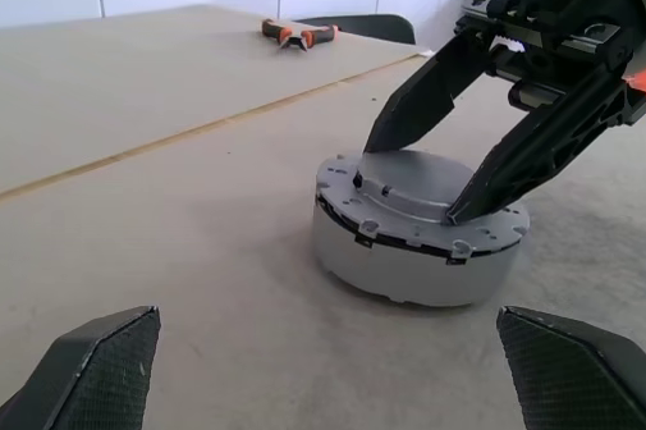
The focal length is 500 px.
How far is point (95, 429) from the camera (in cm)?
7.1
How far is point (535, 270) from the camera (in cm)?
25.0
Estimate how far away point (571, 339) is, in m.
0.079
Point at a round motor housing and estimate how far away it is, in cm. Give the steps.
Position in the image: (384, 238)
Endpoints: (313, 213), (520, 242)
Span in the image = √((520 − 313)² + (242 − 213)²) = 209 px
Actual span ≈ 8.6 cm
Depth = focal length × actual span ÷ span in the image = 500 × 8.6 ÷ 209 = 20.6 cm
